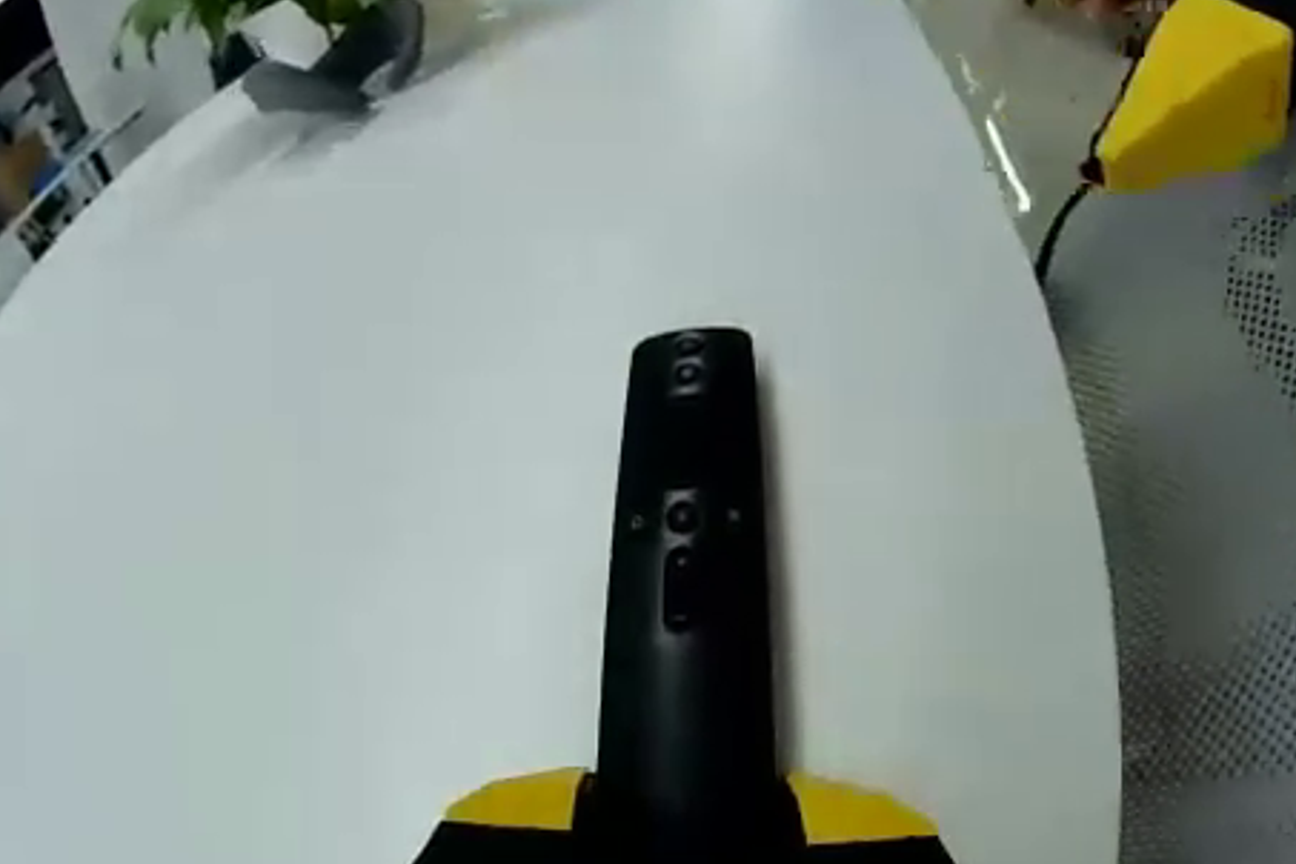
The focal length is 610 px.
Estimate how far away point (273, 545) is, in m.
0.166
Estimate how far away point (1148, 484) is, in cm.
15.7
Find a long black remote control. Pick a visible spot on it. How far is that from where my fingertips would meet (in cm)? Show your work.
Where the fingertips would meet: at (684, 704), depth ≈ 12.4 cm
Long black remote control: at (685, 793), depth ≈ 10.5 cm
Ahead = object depth - fingertip depth = 10.5 - 12.4 = -1.9 cm
Right of the fingertips ≈ 0.0 cm
Down from the fingertips ≈ 1.1 cm
Distance = √(ahead² + right² + down²) = √((-1.9)² + 0.0² + 1.1²) = 2.2 cm
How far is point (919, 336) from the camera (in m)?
0.200
